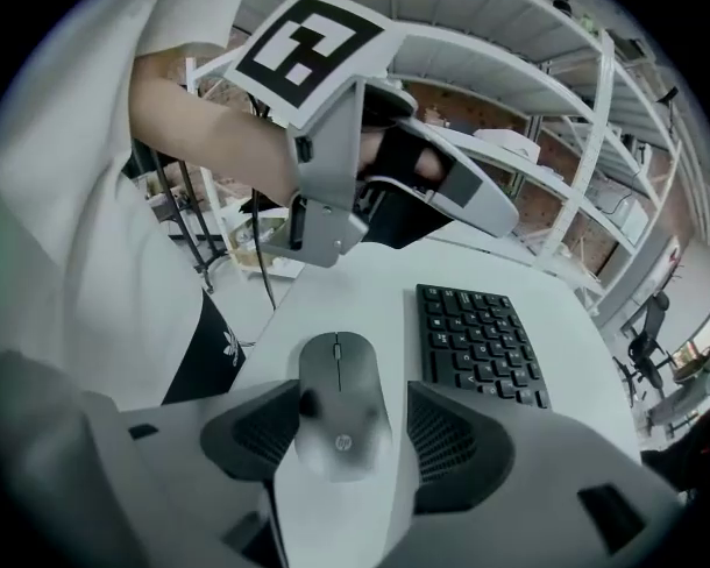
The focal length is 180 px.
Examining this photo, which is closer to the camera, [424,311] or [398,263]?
[424,311]

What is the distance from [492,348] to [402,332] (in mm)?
101

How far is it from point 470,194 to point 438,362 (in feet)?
0.47

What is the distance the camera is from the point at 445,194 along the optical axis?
0.10 metres

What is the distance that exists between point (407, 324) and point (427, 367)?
0.184 feet

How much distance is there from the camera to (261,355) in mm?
156

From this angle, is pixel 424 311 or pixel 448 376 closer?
pixel 448 376

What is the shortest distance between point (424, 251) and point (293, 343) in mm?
257

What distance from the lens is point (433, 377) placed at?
0.14 meters

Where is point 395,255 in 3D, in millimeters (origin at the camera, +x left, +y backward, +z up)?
(-67, -287, 48)

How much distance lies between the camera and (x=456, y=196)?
10.5 cm

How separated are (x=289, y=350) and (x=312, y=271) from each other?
121mm

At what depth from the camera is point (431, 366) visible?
149 millimetres

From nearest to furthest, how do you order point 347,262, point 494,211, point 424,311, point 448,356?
1. point 494,211
2. point 448,356
3. point 424,311
4. point 347,262

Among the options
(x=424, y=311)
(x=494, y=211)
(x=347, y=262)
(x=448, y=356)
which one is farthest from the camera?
(x=347, y=262)

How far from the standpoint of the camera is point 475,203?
0.11 meters

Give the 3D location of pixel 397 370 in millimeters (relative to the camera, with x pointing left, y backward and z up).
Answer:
(-41, -154, -82)

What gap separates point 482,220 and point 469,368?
131mm

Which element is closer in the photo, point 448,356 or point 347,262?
point 448,356

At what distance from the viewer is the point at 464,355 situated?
0.15 meters

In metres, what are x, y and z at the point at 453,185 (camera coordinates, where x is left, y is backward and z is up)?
(-0.066, -0.102, 0.066)

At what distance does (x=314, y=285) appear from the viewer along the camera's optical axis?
0.23 metres

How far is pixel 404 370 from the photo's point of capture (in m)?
0.15
